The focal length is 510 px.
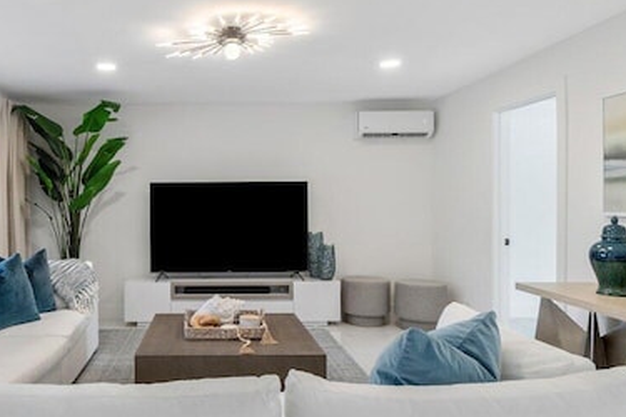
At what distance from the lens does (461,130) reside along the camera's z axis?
500 centimetres

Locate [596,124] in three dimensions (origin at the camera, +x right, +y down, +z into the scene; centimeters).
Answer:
(167, -51, 331)

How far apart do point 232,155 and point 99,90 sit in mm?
1470

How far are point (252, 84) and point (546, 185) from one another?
305cm

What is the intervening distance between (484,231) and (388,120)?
4.88 feet

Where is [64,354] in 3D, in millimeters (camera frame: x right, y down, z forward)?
(-1460, 856, 2855)

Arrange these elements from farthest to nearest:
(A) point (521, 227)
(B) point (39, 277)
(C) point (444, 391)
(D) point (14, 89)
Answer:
(A) point (521, 227), (D) point (14, 89), (B) point (39, 277), (C) point (444, 391)

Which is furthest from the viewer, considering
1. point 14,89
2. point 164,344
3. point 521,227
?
point 521,227

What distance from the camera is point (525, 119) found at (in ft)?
17.2

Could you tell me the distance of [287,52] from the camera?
360 cm

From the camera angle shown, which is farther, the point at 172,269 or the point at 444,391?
the point at 172,269

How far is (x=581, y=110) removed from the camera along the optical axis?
11.3 ft

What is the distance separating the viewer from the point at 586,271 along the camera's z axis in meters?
3.42

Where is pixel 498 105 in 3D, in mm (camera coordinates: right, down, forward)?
(1475, -837, 4378)

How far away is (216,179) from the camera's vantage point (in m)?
5.27

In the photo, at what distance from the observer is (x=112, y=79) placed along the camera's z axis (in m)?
4.10

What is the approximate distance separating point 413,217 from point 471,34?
2519 millimetres

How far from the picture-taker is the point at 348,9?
285 cm

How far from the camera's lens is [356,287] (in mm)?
5062

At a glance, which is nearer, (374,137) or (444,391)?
(444,391)

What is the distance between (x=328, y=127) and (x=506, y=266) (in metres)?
2.17

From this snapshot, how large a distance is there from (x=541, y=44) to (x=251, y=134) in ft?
9.02

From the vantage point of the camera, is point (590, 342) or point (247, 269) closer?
point (590, 342)
